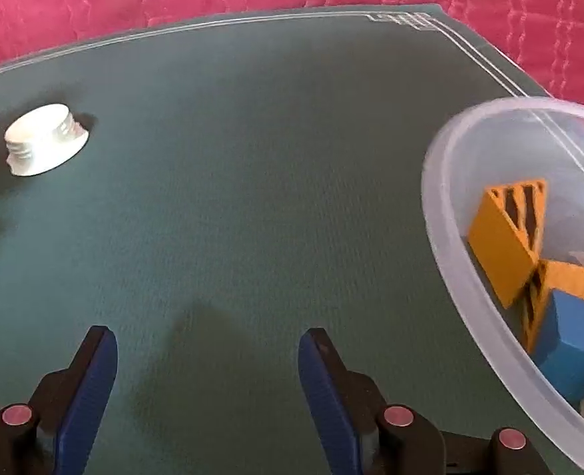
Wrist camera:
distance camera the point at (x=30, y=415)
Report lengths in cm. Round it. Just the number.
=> 6
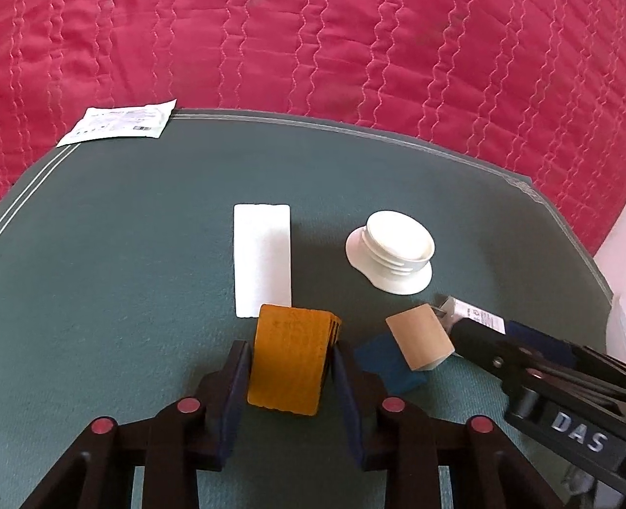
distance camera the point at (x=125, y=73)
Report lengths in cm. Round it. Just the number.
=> 31
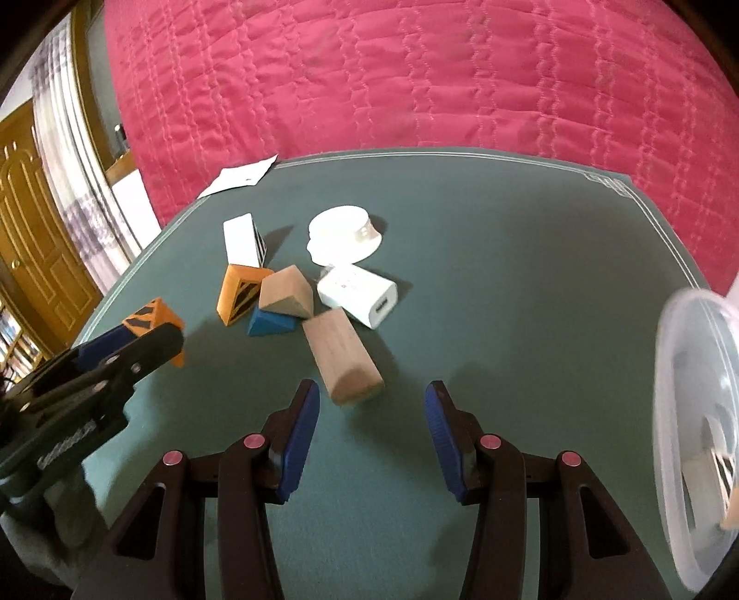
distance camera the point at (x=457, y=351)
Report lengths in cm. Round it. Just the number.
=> 16
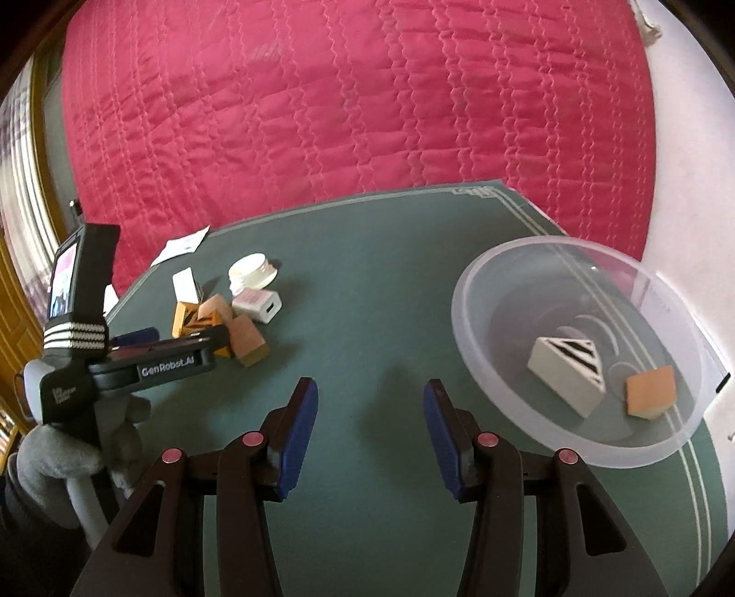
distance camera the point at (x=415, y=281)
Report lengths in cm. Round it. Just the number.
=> 27
